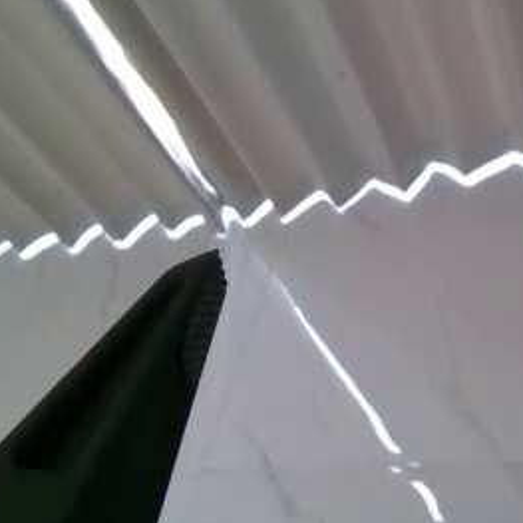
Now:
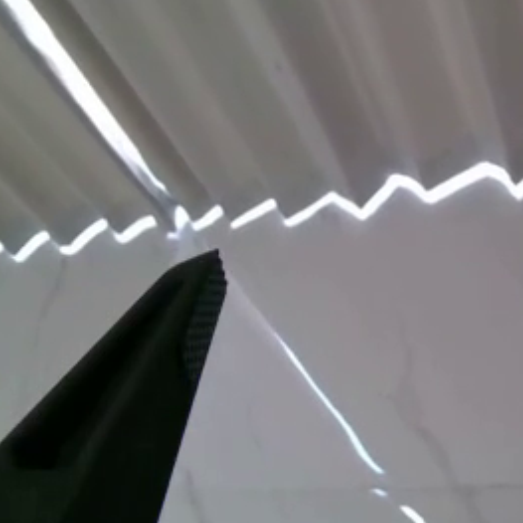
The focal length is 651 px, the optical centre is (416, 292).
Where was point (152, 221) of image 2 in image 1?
[201, 220]
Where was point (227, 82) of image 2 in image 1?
[283, 100]
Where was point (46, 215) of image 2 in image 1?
[100, 209]
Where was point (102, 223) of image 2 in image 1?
[153, 219]
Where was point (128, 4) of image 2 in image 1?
[199, 31]
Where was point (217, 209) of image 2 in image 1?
[267, 205]
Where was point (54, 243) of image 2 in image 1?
[108, 237]
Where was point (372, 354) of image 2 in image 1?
[421, 348]
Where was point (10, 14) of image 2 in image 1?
[90, 38]
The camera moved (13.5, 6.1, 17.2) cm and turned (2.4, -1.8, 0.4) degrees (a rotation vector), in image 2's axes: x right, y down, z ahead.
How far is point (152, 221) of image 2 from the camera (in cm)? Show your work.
In image 1: (201, 220)
Lens distortion: small
With the camera's turn undone = (201, 220) rotated by (-2.4, 1.8, -0.4) degrees = (224, 249)
Shift in x = 224 - 152 = 72 px
Pixels from centre = 224 - 416 = -192 px
Depth = (focal length · move right - pixels from centre · move ahead) / shift = (651 · 13.5 - (-192) · 17.2) / 72 = (8788.5 - (-3302.4)) / 72 = 12090.9 / 72 = 167.9 cm
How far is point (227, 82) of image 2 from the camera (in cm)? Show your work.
In image 1: (283, 100)
Lens distortion: small
With the camera's turn undone = (283, 100) rotated by (-2.4, 1.8, -0.4) degrees = (304, 131)
Shift in x = 304 - 227 = 77 px
Pixels from centre = 304 - 416 = -112 px
Depth = (focal length · move right - pixels from centre · move ahead) / shift = (651 · 13.5 - (-112) · 17.2) / 77 = (8788.5 - (-1926.4)) / 77 = 10714.9 / 77 = 139.2 cm
